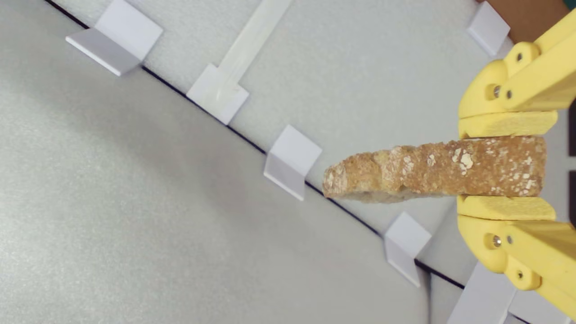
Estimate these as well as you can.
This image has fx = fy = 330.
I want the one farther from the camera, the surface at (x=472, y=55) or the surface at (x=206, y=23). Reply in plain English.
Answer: It would be the surface at (x=472, y=55).
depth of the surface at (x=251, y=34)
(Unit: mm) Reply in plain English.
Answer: It's roughly 557mm from the lens.
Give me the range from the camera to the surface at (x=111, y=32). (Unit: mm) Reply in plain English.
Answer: Estimated at 515mm.
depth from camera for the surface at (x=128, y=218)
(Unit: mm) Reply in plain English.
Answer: Roughly 384mm from the viewpoint.
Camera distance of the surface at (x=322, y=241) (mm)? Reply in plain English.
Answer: Around 521mm.
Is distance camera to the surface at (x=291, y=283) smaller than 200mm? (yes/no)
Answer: No.
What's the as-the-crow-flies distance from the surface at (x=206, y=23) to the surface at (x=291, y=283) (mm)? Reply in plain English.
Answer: Around 423mm, point to point.
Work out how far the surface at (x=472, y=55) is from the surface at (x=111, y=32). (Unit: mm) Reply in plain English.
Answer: I'd say 650mm.
